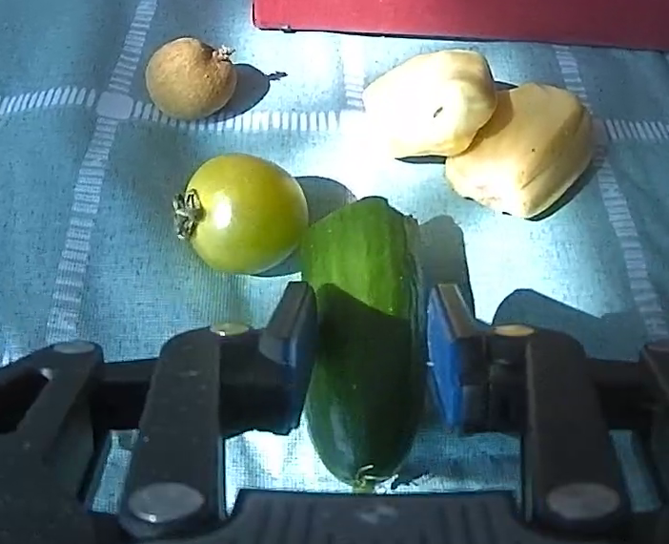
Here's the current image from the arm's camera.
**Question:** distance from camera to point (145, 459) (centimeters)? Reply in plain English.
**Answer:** Judging by eye, point (145, 459) is 7.3 centimetres from the camera.

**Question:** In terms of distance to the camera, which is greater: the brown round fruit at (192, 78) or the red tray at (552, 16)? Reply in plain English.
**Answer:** Depth comparison of the brown round fruit at (192, 78) and the red tray at (552, 16): the farther is the red tray.

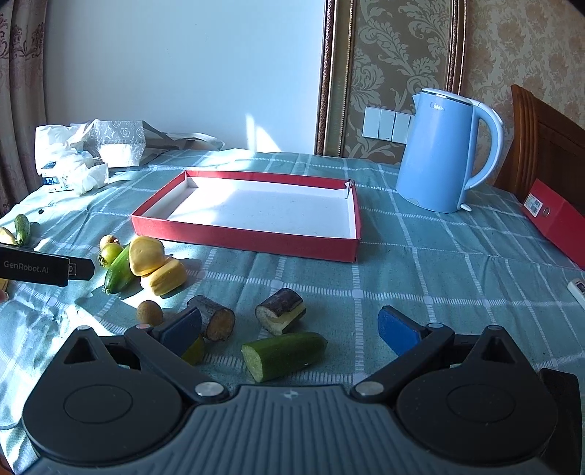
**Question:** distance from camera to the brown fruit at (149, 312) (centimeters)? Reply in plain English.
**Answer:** Judging by eye, the brown fruit at (149, 312) is 22.5 centimetres from the camera.

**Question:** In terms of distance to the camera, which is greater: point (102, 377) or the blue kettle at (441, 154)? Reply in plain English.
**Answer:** Depth comparison of point (102, 377) and the blue kettle at (441, 154): the farther is the blue kettle at (441, 154).

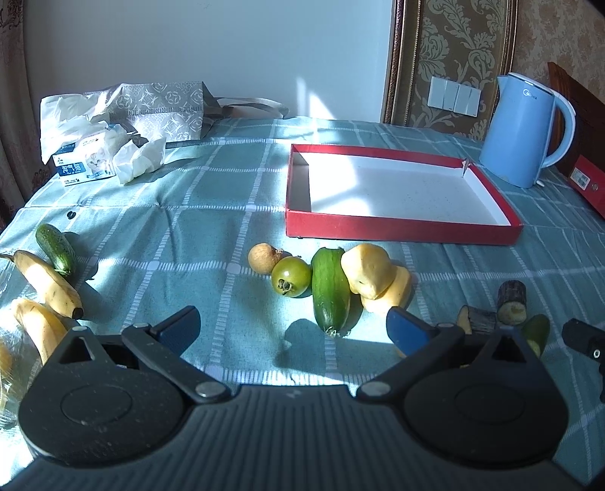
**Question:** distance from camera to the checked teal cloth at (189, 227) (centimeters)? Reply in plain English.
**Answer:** Judging by eye, the checked teal cloth at (189, 227) is 30.8 centimetres from the camera.

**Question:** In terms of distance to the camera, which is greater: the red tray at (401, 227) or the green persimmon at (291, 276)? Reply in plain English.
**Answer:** Depth comparison of the red tray at (401, 227) and the green persimmon at (291, 276): the farther is the red tray.

